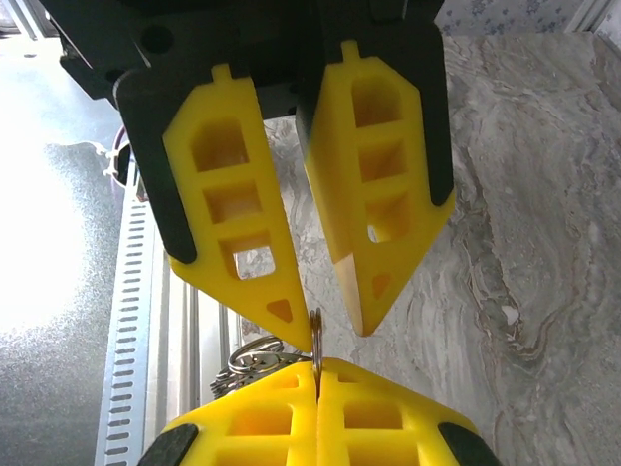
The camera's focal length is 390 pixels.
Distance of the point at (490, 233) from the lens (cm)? 47.8 cm
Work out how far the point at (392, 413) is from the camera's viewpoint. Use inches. 2.8 in
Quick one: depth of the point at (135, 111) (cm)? 7.6 cm
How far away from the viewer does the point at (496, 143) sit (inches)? 22.2 in
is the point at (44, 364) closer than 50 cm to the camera yes
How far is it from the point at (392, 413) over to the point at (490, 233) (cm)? 45.8 cm
